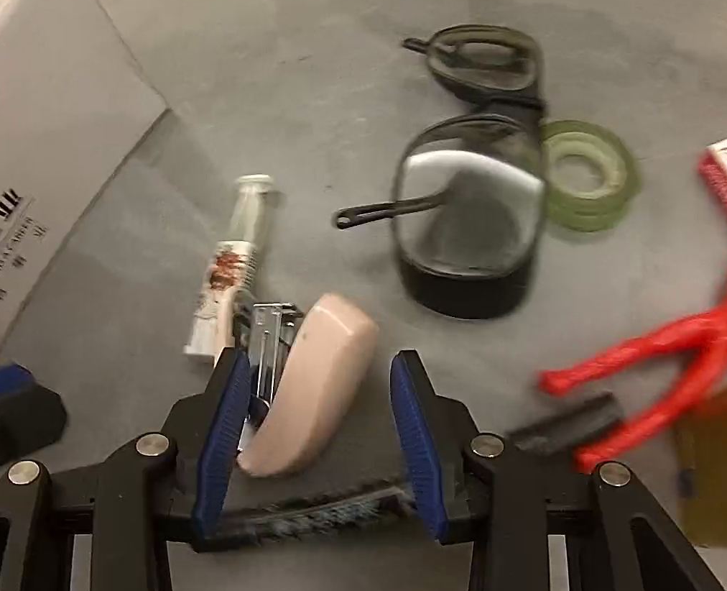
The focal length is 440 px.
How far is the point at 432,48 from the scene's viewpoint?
0.572 feet

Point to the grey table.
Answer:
(292, 70)

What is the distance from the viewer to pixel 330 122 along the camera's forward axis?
19.8cm

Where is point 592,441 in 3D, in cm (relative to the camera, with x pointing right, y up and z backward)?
(6.5, -4.2, -10.8)

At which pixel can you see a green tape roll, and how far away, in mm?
(593, 177), 154 mm

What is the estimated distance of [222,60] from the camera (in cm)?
24.8

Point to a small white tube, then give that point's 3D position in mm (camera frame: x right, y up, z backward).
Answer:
[234,264], at (-48, 11, -162)

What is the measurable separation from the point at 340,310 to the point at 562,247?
3.27 inches

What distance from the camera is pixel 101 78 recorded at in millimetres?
186

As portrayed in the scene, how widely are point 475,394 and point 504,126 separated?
91 mm

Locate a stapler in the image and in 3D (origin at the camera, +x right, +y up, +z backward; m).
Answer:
[313,393], at (-0.014, -0.028, -0.122)

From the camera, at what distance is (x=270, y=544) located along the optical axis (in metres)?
0.12

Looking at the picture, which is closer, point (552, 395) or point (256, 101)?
point (552, 395)

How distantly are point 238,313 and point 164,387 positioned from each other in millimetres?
44

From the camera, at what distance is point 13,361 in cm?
17.8

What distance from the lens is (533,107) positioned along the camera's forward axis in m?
0.14

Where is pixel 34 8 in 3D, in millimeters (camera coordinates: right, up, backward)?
(-154, 133, -132)

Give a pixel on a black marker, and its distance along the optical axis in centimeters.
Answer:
[320, 508], 11.6 centimeters

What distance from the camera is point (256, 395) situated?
137 mm

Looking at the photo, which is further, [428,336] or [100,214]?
[100,214]

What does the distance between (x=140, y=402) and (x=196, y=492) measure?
10.3 cm

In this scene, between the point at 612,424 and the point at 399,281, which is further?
the point at 399,281

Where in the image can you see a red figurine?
[708,336]
